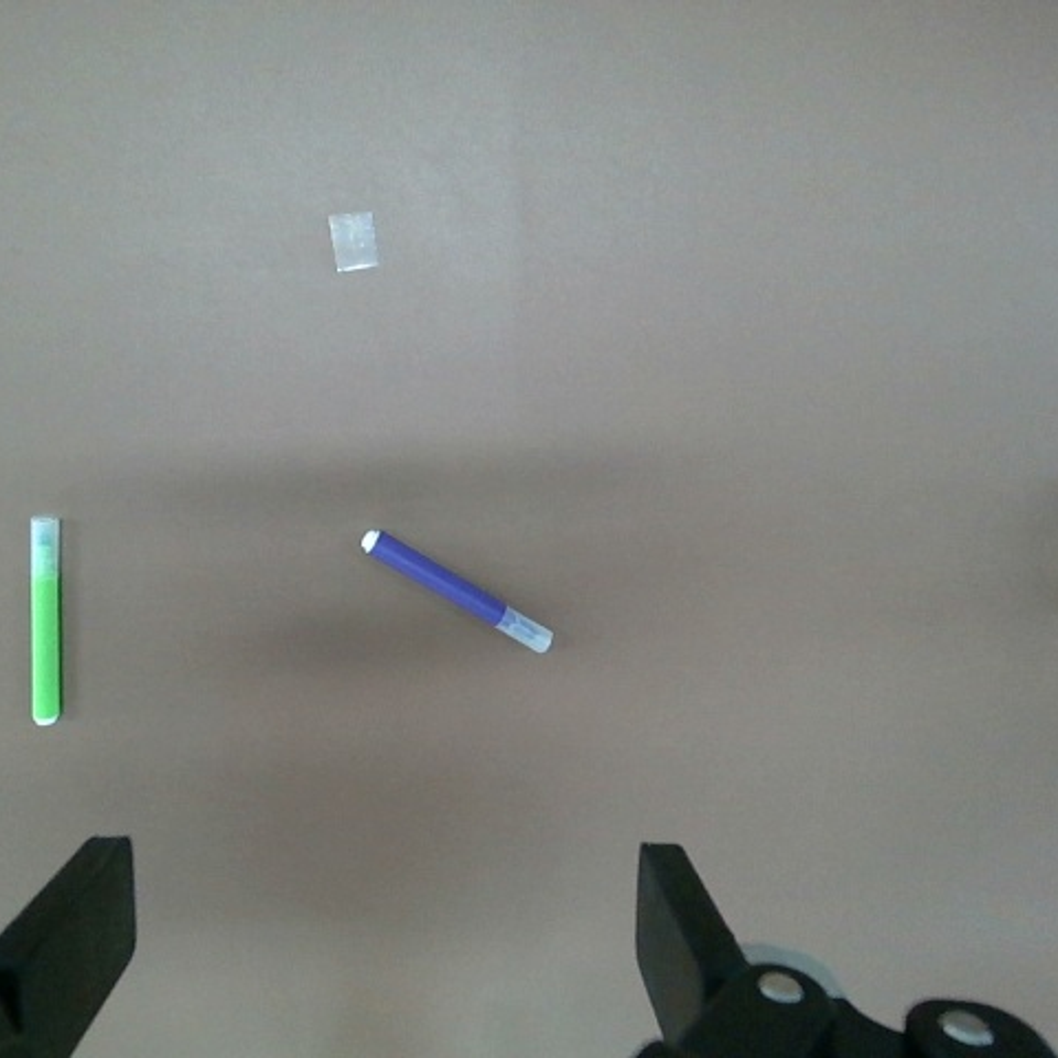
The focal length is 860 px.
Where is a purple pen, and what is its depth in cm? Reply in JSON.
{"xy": [380, 545], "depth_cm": 51.3}
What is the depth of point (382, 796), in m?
0.563
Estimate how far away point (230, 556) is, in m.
0.517
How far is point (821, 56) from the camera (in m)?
0.460
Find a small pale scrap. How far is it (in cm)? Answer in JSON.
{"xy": [355, 241], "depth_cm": 47.4}
